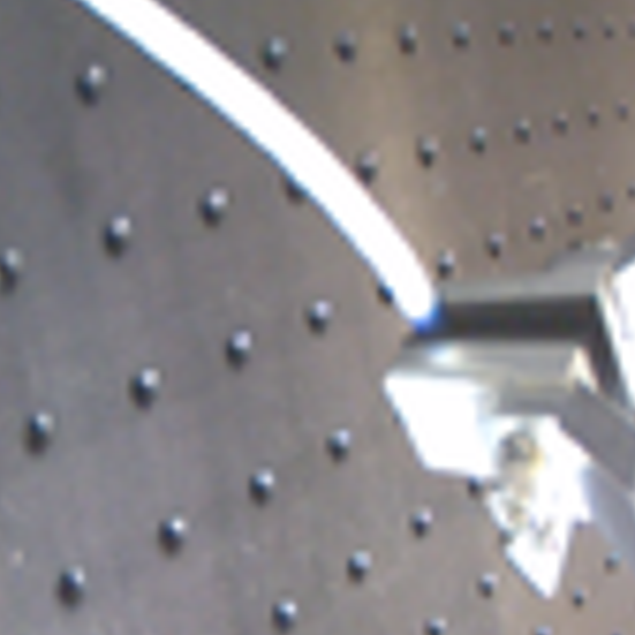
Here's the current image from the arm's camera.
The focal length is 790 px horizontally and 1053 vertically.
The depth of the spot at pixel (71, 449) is 15.1cm.
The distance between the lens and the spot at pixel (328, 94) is 19.9cm.
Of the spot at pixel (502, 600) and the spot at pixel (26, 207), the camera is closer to the spot at pixel (26, 207).
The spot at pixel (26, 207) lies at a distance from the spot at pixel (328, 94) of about 8.3cm.
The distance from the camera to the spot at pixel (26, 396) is 14.5cm.
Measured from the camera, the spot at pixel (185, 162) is 17.1cm away.
